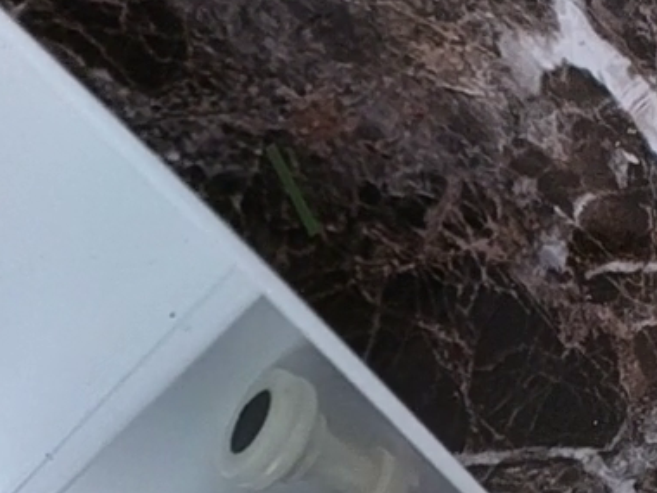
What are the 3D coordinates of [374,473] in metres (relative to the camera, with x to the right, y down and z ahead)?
(0.007, 0.033, 0.082)

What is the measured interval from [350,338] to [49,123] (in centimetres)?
5.6

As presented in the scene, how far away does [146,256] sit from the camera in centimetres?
8.2

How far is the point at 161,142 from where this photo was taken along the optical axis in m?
0.085

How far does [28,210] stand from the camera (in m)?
0.079

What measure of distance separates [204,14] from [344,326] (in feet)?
0.172

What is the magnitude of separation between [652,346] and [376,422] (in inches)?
2.28

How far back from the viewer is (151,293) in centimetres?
8.3

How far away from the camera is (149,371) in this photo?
0.083 m

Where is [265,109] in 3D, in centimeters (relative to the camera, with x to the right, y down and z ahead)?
(-0.9, -2.1, 8.7)

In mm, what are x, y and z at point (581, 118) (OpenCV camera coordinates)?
(44, -22, 95)

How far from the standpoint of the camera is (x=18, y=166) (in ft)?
0.258

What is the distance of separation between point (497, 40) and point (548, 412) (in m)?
0.064

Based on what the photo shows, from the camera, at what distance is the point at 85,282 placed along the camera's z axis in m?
0.081

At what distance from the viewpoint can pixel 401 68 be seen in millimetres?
90

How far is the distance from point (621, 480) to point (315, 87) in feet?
0.303

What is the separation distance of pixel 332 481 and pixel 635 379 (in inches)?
2.43

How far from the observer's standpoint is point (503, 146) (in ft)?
0.306
